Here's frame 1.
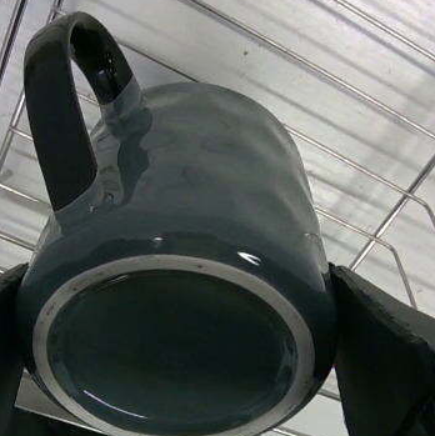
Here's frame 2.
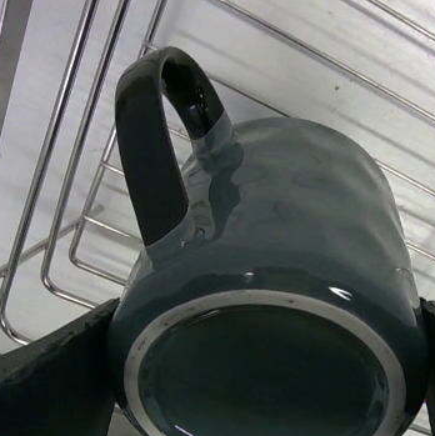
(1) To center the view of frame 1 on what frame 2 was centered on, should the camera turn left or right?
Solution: left
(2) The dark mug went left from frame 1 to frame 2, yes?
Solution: no
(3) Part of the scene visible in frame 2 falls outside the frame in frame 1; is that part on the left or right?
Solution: left
